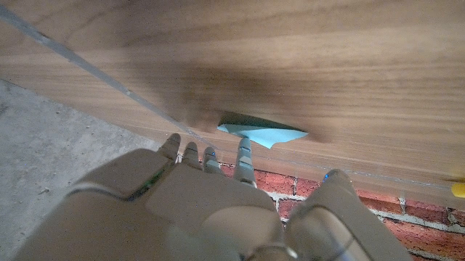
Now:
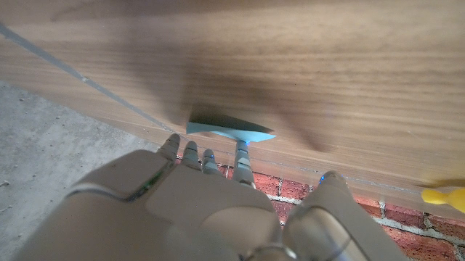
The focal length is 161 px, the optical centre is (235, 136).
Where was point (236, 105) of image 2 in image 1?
[273, 110]
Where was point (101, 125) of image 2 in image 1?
[124, 132]
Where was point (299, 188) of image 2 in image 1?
[315, 187]
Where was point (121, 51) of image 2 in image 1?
[177, 69]
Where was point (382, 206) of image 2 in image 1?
[402, 202]
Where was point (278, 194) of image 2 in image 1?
[293, 193]
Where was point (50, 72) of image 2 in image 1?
[95, 88]
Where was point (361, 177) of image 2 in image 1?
[385, 174]
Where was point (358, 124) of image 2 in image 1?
[395, 123]
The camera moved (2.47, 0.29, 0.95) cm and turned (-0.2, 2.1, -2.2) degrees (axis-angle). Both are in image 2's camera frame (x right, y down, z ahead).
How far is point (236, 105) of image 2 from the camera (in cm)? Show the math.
Same point in image 1: (273, 110)
Lens distortion: small
Corrected for the turn = (273, 110) rotated by (0.2, -2.1, 2.2) degrees = (268, 111)
Disparity in x = 268 - 236 = 32 px
Pixels from centre = 268 - 235 = 33 px
Depth = (focal length · move right - pixels from centre · move ahead) / disparity = (161 · 2.47 - 33 · 0.95) / 32 = (397.67 - 31.35) / 32 = 366.32 / 32 = 11.4 cm
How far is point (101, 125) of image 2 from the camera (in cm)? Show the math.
Same point in image 1: (124, 132)
Lens distortion: small
Corrected for the turn = (124, 132) rotated by (0.2, -2.1, 2.2) degrees = (115, 127)
Disparity in x = 115 - 101 = 14 px
Pixels from centre = 115 - 235 = -120 px
Depth = (focal length · move right - pixels from centre · move ahead) / disparity = (161 · 2.47 - (-120) · 0.95) / 14 = (397.67 - (-114)) / 14 = 511.67 / 14 = 36.5 cm
